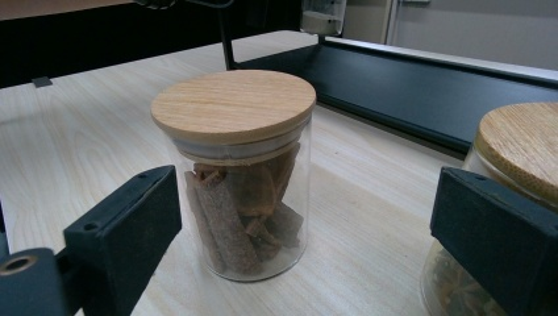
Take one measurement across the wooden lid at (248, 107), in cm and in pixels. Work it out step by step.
True span ≈ 6.4 cm
Edge pixels: (152, 107), (312, 107)
Span in pixels = 312 - 152 = 160 px
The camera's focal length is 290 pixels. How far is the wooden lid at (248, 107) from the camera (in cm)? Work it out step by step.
Distance from the camera = focal length · true span / span in pixels = 290 · 6.4 / 160 = 11.6 cm
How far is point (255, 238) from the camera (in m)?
0.13
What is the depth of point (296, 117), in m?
0.10
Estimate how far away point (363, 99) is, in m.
0.31
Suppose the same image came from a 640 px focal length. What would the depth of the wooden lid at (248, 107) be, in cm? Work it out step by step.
Distance from the camera = focal length · true span / span in pixels = 640 · 6.4 / 160 = 25.6 cm
